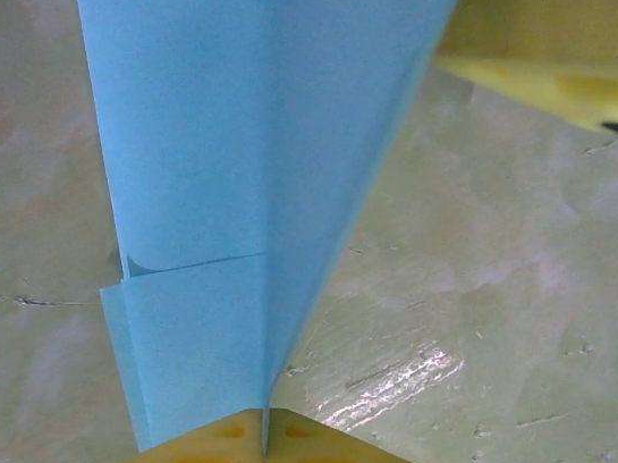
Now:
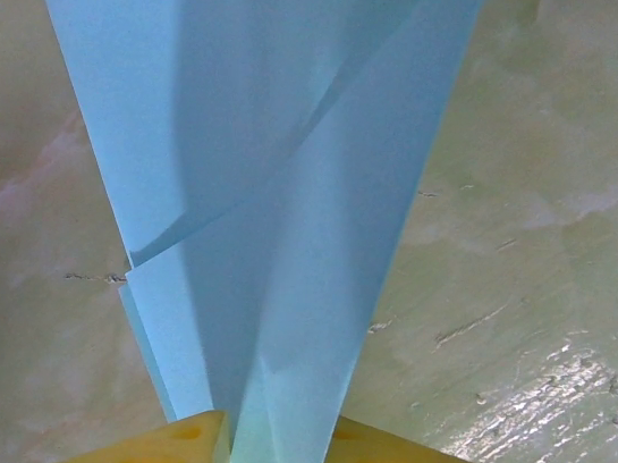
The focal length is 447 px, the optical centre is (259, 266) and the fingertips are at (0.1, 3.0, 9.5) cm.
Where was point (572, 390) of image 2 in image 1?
[447, 433]
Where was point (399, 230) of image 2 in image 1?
[327, 283]
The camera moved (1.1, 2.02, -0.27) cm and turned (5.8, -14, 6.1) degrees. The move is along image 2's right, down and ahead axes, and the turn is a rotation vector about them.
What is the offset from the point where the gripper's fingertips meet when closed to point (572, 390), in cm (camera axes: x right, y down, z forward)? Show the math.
In image 1: (447, 433)
Lens distortion: small
Without the rotation = (447, 433) rotated by (-5.8, 14, -6.1) degrees = (632, 487)
Shift in y = 487 - 390 = 97 px
Pixels from centre = 487 - 266 = 221 px
Depth = (focal length * move down - pixels from centre * move ahead) / shift = (447 * 2.02 - 221 * (-0.27)) / 97 = (902.94 - (-59.67)) / 97 = 962.61 / 97 = 9.9 cm
Right of the camera = (x - centre x) * depth / focal length = (572 - 259) * 9.9 / 447 = 6.9 cm
Down from the camera = (y - centre y) * depth / focal length = (390 - 266) * 9.9 / 447 = 2.7 cm
From the fingertips = (right, down, depth) - fingertips = (6.9, 2.7, 9.9) - (0.1, 3.0, 9.5) = (6.8, -0.3, 0.4) cm
Between the fingers? no
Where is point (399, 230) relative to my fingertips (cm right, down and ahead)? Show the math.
In image 1: (327, 283)
Lens distortion: small
Without the rotation = (327, 283) rotated by (-5.8, 14, -6.1) degrees = (451, 318)
Shift in y = 318 - 230 = 88 px
Pixels from centre = 318 - 266 = 52 px
Depth = (focal length * move down - pixels from centre * move ahead) / shift = (447 * 2.02 - 52 * (-0.27)) / 88 = (902.94 - (-14.04)) / 88 = 916.98 / 88 = 10.4 cm
Right of the camera = (x - centre x) * depth / focal length = (399 - 259) * 10.4 / 447 = 3.3 cm
Down from the camera = (y - centre y) * depth / focal length = (230 - 266) * 10.4 / 447 = -0.8 cm
From the fingertips = (right, down, depth) - fingertips = (3.3, -0.8, 10.4) - (0.1, 3.0, 9.5) = (3.2, -3.8, 0.9) cm
Between the fingers? no
